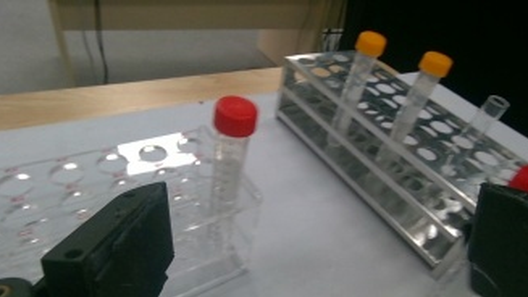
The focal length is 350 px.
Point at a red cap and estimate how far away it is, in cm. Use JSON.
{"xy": [234, 117], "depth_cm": 16.0}
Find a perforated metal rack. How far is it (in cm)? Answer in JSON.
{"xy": [419, 192], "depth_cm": 27.3}
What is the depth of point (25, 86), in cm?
156.8
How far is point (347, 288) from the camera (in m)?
0.256
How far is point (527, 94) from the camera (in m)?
0.972
